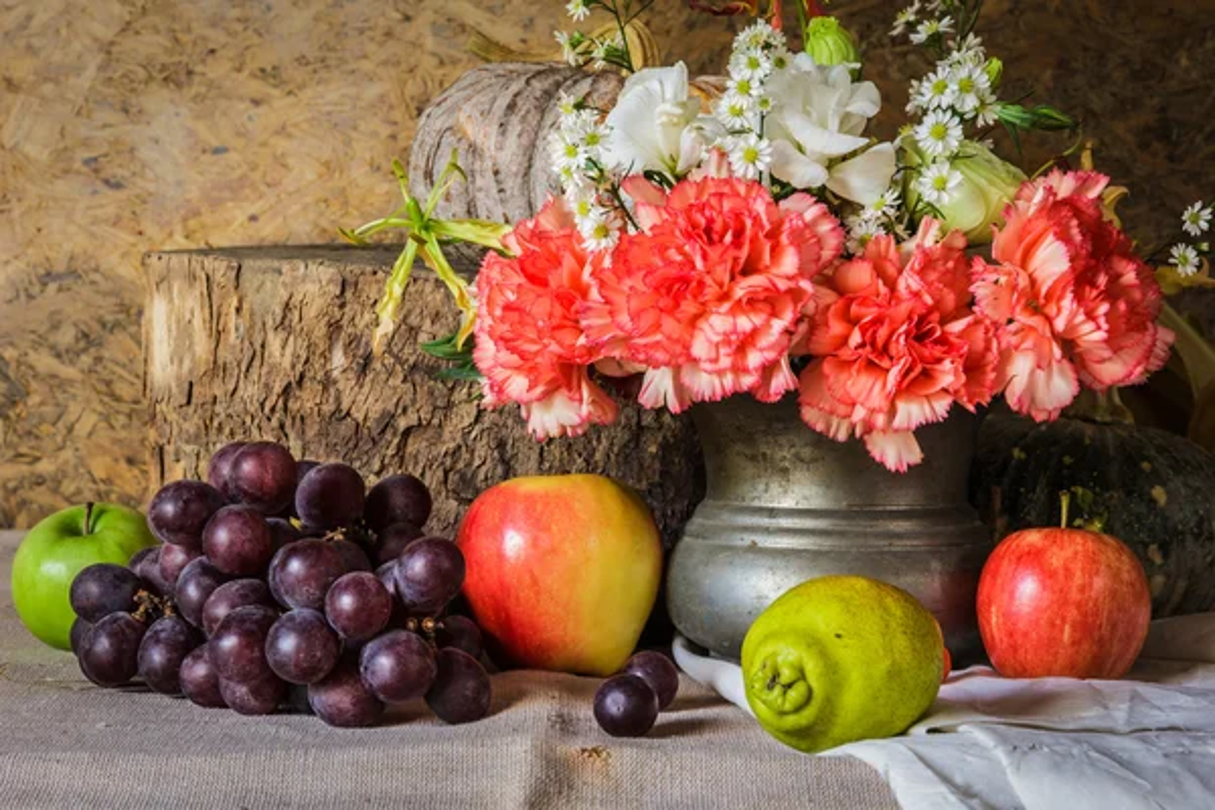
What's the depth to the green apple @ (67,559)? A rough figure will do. Depth: 1023 mm.
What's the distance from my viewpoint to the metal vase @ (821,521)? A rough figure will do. Close to 967 mm.
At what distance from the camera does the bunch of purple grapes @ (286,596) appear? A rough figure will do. It's roughly 911 mm from the lens.
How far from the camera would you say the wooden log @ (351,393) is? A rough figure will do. 1104 mm from the camera.
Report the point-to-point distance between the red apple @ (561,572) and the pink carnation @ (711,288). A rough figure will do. Around 164 mm, point to point.
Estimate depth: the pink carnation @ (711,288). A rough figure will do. Roughly 876 mm.
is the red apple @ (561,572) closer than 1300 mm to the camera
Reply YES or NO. YES
